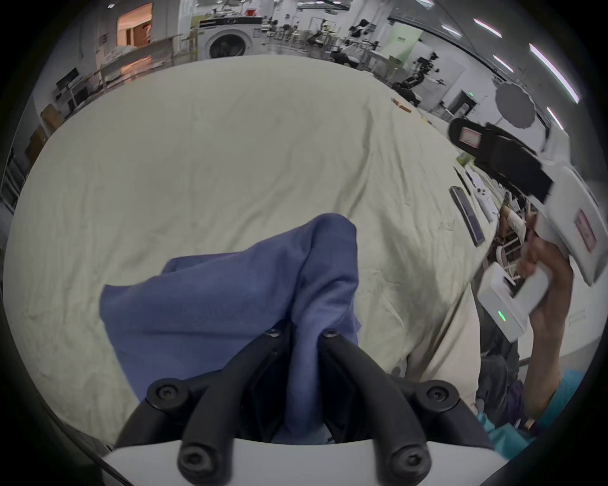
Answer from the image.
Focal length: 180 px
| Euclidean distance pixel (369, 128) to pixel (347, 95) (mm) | 202 |
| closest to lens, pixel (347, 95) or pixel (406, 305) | pixel (406, 305) |
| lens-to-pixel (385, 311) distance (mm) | 195 |
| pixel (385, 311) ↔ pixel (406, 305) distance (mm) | 39 |
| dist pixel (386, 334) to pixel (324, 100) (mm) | 502 |
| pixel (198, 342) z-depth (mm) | 92 |
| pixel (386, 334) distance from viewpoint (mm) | 185 |
